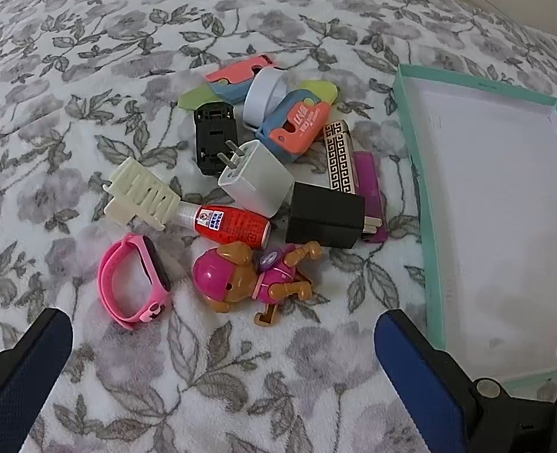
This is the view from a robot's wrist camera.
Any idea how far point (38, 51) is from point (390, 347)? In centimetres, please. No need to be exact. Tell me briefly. It's about 56 centimetres.
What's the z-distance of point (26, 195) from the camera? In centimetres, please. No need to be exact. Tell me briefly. 28 centimetres.
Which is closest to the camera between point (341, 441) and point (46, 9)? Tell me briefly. Closer: point (341, 441)
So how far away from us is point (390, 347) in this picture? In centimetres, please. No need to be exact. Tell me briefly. Roughly 11 centimetres from the viewpoint.
